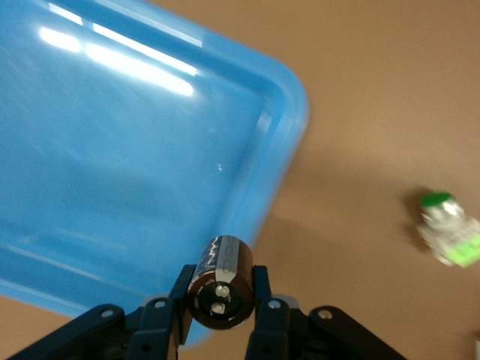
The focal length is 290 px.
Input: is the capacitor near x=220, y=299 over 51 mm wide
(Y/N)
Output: N
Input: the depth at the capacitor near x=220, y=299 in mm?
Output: 131 mm
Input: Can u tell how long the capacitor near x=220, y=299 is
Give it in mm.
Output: 48 mm
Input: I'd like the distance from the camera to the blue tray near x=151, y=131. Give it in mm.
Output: 249 mm
